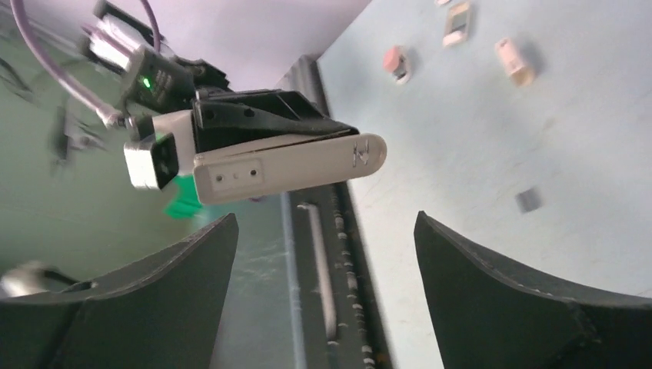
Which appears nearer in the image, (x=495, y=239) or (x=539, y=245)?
(x=539, y=245)

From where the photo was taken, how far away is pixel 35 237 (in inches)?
61.87

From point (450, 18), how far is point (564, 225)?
345mm

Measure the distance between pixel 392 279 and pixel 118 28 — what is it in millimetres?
525

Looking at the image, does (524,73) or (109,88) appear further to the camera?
(109,88)

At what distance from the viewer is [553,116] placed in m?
0.340

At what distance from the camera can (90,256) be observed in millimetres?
1741

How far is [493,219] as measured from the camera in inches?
13.66

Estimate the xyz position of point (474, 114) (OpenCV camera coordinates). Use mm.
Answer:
(182, -87, 412)

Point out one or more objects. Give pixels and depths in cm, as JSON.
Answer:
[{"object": "stapler", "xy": [307, 161], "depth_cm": 25.6}]

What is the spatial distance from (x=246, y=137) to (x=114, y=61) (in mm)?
349

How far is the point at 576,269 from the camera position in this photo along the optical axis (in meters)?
0.280

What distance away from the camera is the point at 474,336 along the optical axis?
89 millimetres

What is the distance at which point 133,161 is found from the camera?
0.258 metres

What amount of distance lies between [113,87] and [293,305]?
70.0 cm

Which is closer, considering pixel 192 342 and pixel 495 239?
pixel 192 342

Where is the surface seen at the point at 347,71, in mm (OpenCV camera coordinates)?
(39, -228, 669)

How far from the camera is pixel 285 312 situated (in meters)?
0.533
